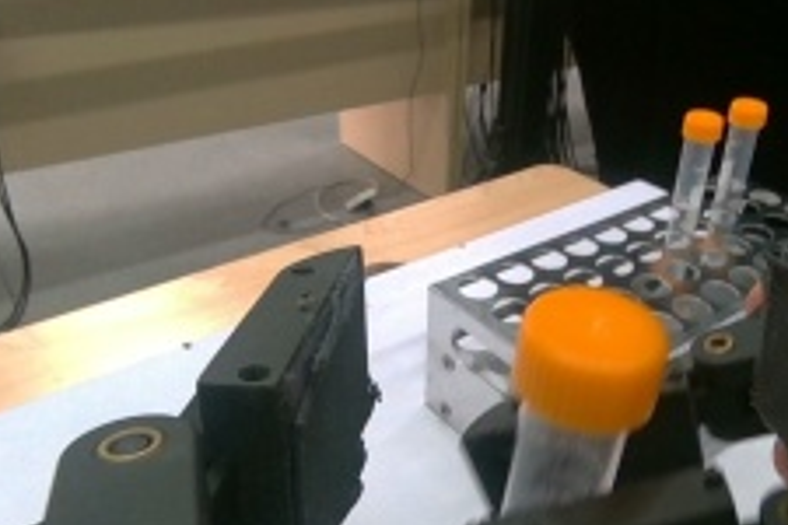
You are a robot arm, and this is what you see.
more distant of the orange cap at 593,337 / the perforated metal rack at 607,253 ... The perforated metal rack.
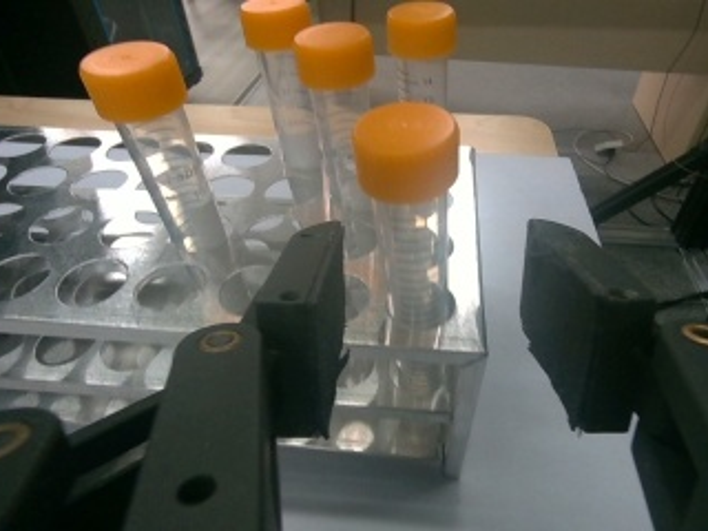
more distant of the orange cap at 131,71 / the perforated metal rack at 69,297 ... The perforated metal rack.
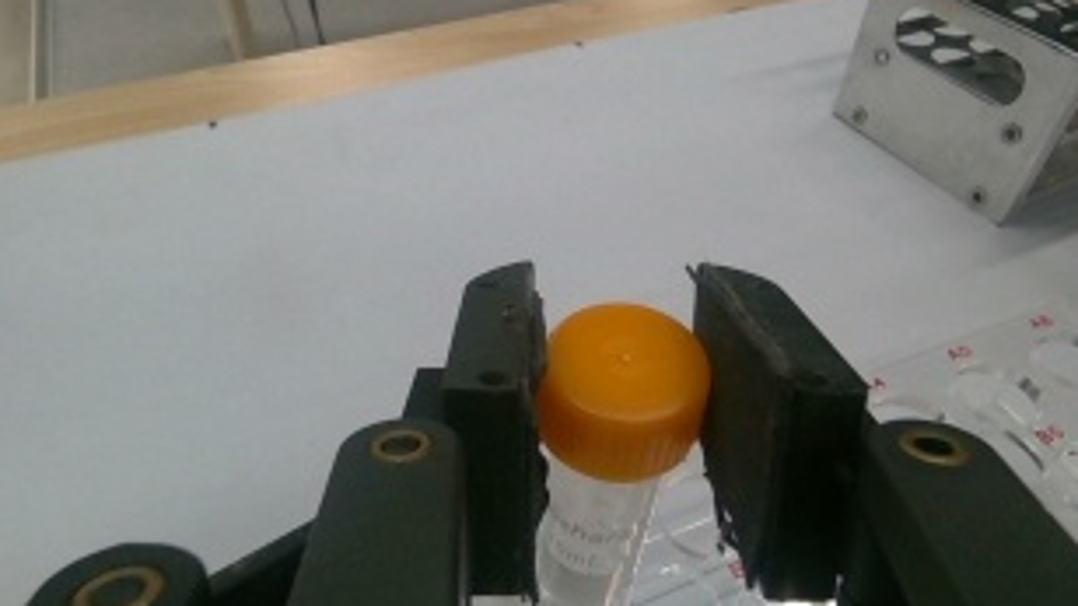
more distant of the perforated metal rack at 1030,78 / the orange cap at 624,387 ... The perforated metal rack.
